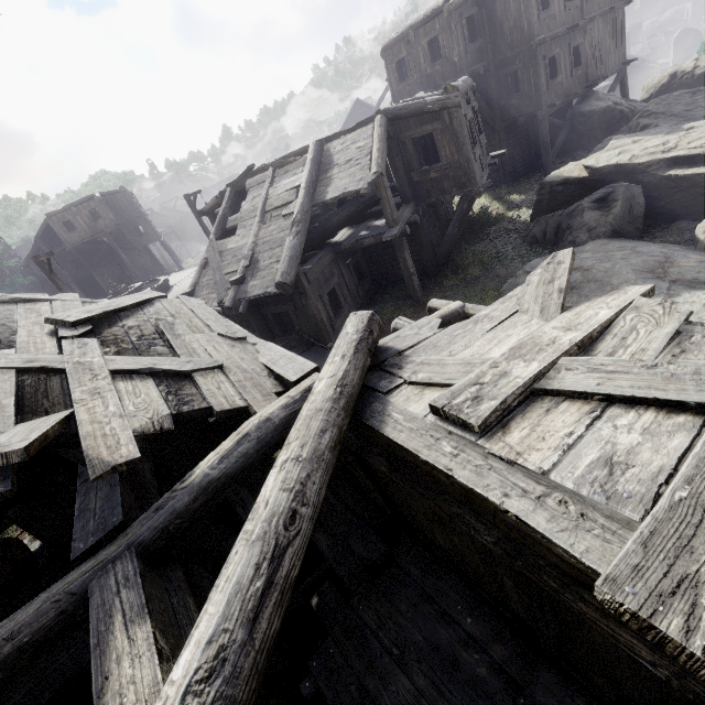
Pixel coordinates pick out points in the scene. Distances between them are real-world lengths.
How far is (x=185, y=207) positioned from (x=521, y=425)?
78041 mm

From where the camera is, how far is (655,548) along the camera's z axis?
158 centimetres

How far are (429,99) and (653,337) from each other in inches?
423

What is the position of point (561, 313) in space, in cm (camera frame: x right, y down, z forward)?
(235, -44, 397)

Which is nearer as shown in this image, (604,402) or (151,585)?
(604,402)

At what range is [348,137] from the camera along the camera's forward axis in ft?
38.9

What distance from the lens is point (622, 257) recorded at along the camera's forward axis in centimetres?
873

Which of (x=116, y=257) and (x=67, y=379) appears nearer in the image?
(x=67, y=379)

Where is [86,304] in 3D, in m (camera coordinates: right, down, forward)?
(-4.49, -0.81, 5.95)

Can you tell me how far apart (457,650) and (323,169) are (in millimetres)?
12564

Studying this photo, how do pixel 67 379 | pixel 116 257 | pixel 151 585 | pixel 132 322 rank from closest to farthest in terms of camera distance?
pixel 151 585, pixel 67 379, pixel 132 322, pixel 116 257

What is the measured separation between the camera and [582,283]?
8578mm

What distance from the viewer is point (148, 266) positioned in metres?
37.3

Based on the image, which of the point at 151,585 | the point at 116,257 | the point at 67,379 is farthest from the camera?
the point at 116,257

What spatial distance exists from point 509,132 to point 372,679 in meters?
23.7

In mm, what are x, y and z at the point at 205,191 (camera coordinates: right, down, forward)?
(-31837, -34937, 76312)

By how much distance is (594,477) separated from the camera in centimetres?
209

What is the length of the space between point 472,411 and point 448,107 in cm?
1137

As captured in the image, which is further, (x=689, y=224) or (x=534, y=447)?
(x=689, y=224)

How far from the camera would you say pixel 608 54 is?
19672 millimetres

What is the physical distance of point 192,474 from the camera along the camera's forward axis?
3.38 m

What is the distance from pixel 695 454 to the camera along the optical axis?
1.99 m

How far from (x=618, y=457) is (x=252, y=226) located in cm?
1283
